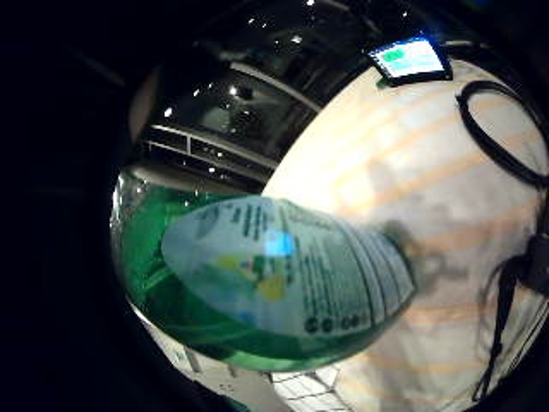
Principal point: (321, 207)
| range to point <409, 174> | 13.1 centimeters |
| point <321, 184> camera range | 26.7 centimeters |
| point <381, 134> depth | 17.6 centimeters |
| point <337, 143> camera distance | 26.8 centimeters |
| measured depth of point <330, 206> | 22.5 centimeters |
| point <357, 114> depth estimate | 24.0 centimeters |
